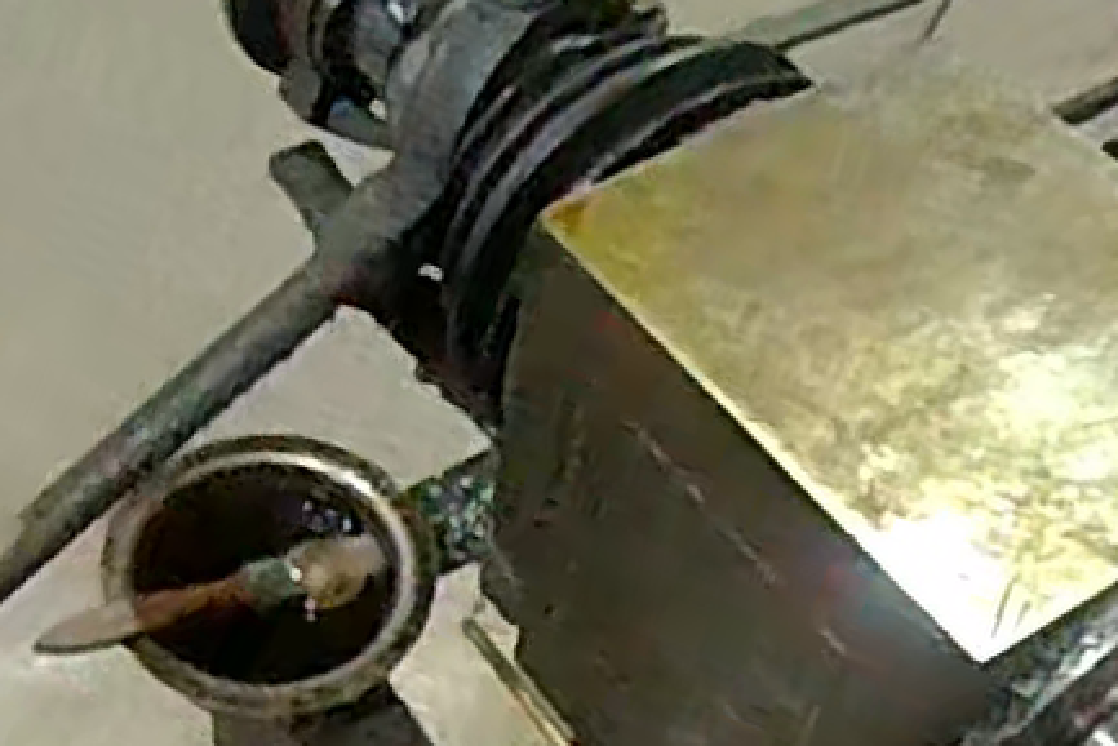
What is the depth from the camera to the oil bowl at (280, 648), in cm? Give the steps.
Opposite edges: (100, 575), (438, 575)
Real size across the view ≈ 13.8 cm
Size in pixels = 438 - 100 = 338 px
Focal length ≈ 1670 px
Depth = focal length * real size / size in pixels = 1670 * 13.8 / 338 = 68.2 cm
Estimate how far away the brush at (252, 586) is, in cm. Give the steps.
Opposite edges: (36, 653), (384, 554)
Real size across the view ≈ 14.8 cm
Size in pixels = sqrt((384 - 36)^2 + (653 - 554)^2) = 362 px
Depth = focal length * real size / size in pixels = 1670 * 14.8 / 362 = 68.3 cm
